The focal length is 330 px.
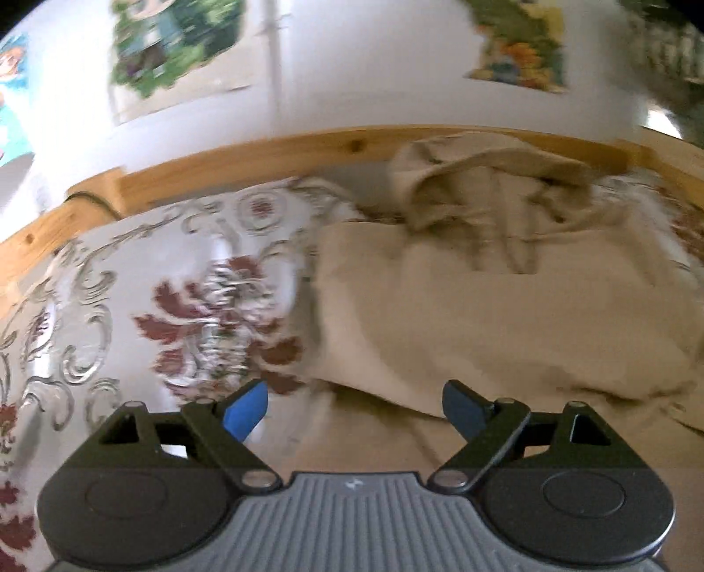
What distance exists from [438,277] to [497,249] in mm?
100

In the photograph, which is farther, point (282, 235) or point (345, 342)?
point (282, 235)

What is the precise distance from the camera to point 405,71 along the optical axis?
42.7cm

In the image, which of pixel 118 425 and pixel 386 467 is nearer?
pixel 118 425

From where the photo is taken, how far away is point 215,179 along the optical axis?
440 mm

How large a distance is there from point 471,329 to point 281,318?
0.20 metres

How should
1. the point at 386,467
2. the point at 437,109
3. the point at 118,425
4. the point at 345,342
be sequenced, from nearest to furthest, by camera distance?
the point at 118,425 < the point at 386,467 < the point at 345,342 < the point at 437,109

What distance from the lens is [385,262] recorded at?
387mm

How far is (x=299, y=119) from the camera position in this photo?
0.46 m

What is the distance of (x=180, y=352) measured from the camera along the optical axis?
26.3cm

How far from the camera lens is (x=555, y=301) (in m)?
0.33

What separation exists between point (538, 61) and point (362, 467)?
692 mm

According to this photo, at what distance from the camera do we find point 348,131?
429mm

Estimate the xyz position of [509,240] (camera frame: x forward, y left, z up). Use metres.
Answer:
(0.392, -0.202, 0.085)

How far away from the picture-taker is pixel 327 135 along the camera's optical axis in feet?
1.41

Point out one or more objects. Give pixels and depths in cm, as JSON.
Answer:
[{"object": "floral bedcover", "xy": [132, 282], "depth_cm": 27.4}, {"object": "wooden bed rail", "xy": [264, 154], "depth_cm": 43.3}]

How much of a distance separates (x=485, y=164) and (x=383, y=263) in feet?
0.67

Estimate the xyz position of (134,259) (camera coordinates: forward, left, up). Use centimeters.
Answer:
(29.1, 23.9, 4.9)
